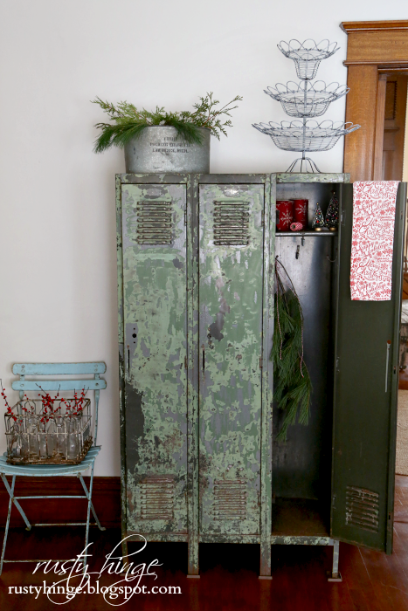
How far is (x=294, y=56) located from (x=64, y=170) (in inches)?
59.9

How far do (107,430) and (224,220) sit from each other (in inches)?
63.6

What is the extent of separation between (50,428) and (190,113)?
2.02m

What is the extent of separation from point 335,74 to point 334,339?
60.7 inches

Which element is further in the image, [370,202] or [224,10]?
[224,10]

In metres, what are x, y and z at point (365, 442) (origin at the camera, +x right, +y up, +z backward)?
(0.83, -0.71, -2.66)

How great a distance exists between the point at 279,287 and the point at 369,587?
1651 millimetres

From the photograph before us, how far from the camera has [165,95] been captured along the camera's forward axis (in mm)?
3078

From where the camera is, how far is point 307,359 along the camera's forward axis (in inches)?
122

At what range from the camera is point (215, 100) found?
9.92 ft

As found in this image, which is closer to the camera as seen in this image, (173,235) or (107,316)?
(173,235)

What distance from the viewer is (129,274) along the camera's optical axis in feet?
8.68

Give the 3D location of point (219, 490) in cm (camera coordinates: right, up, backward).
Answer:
(8, -99, -274)

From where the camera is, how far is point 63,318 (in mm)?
3271

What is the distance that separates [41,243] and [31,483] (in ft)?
5.06

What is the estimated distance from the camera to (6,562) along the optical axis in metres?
2.89

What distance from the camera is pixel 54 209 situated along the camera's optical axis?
3195mm

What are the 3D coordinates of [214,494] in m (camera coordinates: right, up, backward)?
(0.06, -1.01, -2.74)

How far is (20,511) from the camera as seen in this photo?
317 centimetres

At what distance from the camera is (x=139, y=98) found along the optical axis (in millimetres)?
3084
